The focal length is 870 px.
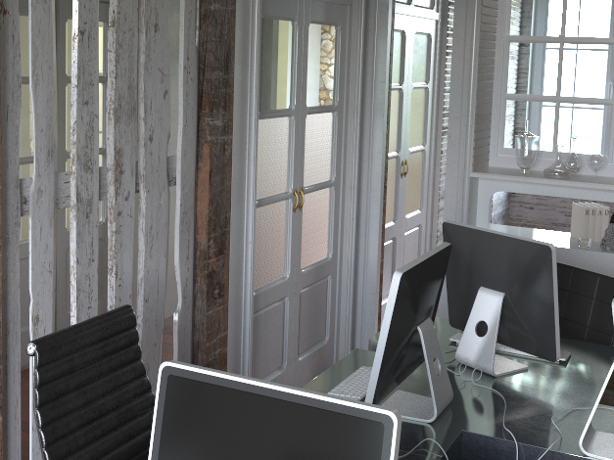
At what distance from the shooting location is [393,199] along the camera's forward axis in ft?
18.6

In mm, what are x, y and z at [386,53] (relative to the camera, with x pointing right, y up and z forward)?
(443, 987, 4774)

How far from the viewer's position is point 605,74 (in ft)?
15.2

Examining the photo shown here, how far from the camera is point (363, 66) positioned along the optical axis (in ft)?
15.8

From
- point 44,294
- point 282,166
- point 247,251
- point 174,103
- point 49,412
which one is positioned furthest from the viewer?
point 174,103

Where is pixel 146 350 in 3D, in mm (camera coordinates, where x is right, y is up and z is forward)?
(-611, -457, 3364)

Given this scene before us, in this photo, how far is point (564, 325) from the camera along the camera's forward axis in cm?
384

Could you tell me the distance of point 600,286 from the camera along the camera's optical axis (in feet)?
12.2

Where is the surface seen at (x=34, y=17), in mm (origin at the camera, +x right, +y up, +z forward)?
(-829, 648, 2607)

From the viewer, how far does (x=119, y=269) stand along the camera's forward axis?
315cm

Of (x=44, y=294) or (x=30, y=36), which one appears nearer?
(x=30, y=36)

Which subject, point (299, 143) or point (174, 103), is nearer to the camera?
point (299, 143)

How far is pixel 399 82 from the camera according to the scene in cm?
551

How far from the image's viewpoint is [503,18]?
4.78m

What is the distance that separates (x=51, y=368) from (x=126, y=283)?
830 millimetres

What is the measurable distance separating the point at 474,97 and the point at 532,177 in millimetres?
525

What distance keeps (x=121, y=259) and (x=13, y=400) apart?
0.63m

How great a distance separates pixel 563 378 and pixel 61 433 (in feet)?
5.46

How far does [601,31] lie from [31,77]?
3.18 m

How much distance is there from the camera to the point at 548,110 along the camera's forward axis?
4.78m

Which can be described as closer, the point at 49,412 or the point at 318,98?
the point at 49,412

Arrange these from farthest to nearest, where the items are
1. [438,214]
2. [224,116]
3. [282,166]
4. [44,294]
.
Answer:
[438,214], [282,166], [224,116], [44,294]

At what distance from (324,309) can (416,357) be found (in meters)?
2.12
